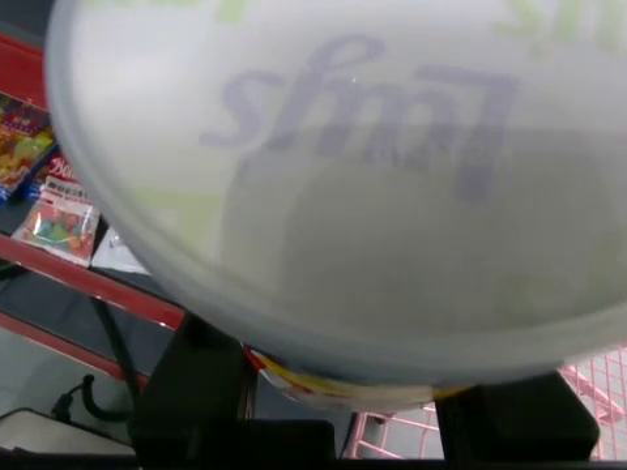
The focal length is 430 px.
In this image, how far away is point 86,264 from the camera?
64.1 centimetres

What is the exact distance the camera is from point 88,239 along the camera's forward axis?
2.118ft

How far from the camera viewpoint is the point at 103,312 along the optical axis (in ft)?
3.240

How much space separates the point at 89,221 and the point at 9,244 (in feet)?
0.420

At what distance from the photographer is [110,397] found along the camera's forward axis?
0.982 metres

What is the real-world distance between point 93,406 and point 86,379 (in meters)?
0.065

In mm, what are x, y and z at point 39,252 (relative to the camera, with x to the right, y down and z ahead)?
(-419, 27, 641)

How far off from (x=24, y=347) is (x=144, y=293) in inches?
23.86

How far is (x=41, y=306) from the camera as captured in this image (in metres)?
0.986

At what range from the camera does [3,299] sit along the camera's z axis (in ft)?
3.227

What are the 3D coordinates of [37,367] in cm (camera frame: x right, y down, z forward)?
(-65.8, 31.6, 99.6)

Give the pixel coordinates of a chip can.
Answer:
(380, 170)

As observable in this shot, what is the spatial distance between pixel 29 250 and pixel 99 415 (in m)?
0.506

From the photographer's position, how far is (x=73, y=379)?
0.992m

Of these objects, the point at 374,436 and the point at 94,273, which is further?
the point at 374,436

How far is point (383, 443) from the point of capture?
0.952 m

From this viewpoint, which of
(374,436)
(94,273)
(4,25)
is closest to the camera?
(4,25)
